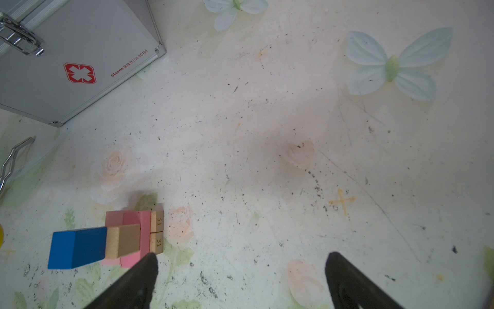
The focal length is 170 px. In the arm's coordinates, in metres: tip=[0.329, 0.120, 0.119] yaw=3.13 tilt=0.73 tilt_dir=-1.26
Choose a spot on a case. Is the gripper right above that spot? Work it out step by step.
Case: pixel (107, 40)
Where the gripper would land: (267, 231)
Error right in the picture ≈ -0.207 m
Error up in the picture ≈ 0.242 m
Picture right, in the arm's axes = (cos(yaw), sin(yaw)) = (cos(3.13), sin(3.13)) = (-1.000, 0.012)
Picture up, in the arm's axes = (-sin(yaw), cos(yaw)) = (-0.012, -1.000)
Move = error right · picture right + error up · picture up = -0.207 · (-1.000, 0.012) + 0.242 · (-0.012, -1.000) = (0.204, -0.244) m
Goal = tip + move = (0.329, 0.120) + (0.204, -0.244) = (0.533, -0.124) m
Distance to move = √(0.204² + (-0.244)²) = 0.318 m
Lined up (within 0.02 m)? 0.318 ≥ 0.02, so no
